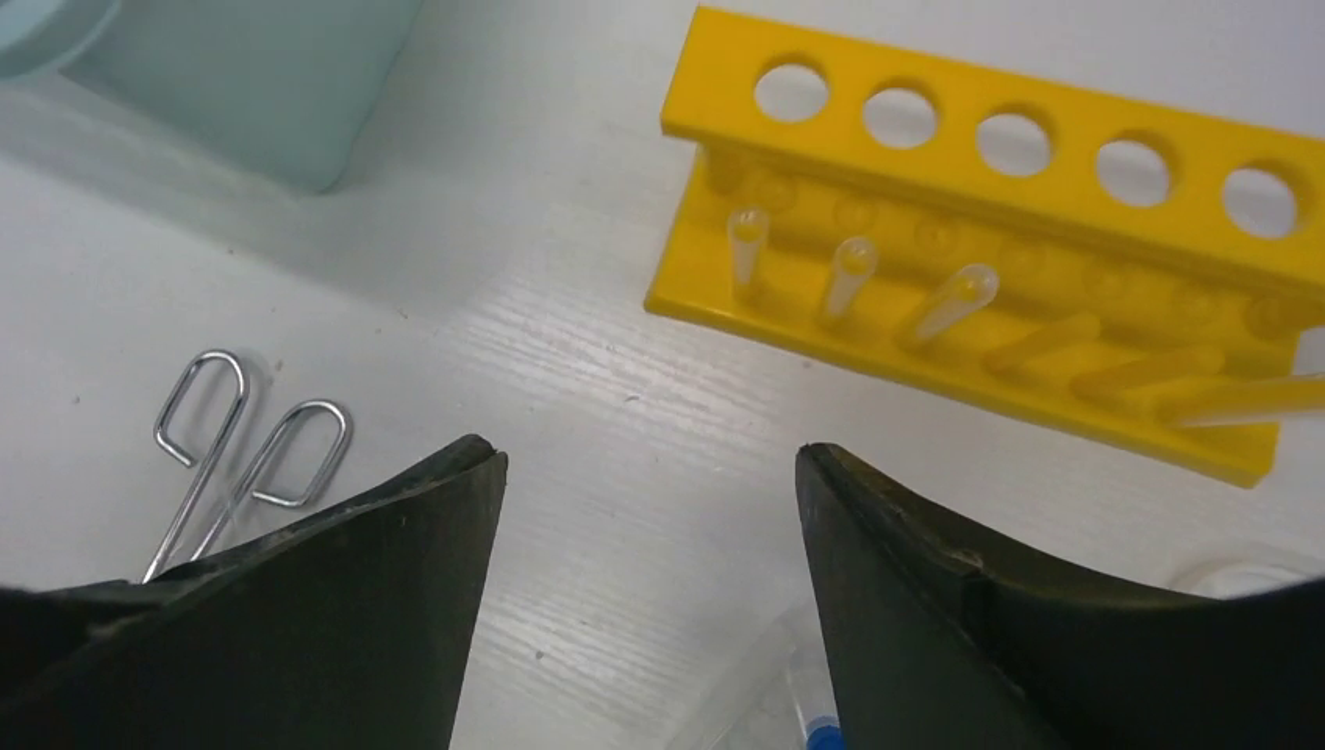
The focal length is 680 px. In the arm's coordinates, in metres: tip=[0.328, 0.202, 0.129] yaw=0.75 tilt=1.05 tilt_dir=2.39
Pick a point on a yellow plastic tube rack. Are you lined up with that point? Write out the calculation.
Yellow plastic tube rack: pixel (1147, 311)
Spot straight below the gripper: (685, 469)
Error right in the image ≈ 0.172 m
Error up in the image ≈ 0.057 m
Image right, in the arm's axes = (cos(yaw), sin(yaw)) = (cos(0.75), sin(0.75)) = (0.732, 0.682)
Image up, in the arm's axes = (-sin(yaw), cos(yaw)) = (-0.682, 0.732)
Move = error right × image right + error up × image up = 0.172 × (0.732, 0.682) + 0.057 × (-0.682, 0.732) = (0.087, 0.159) m
Target = tip + move = (0.328, 0.202) + (0.087, 0.159) = (0.415, 0.361) m
Distance to move = √(0.087² + 0.159²) = 0.181 m
Lined up (within 0.02 m)? 0.181 ≥ 0.02, so no
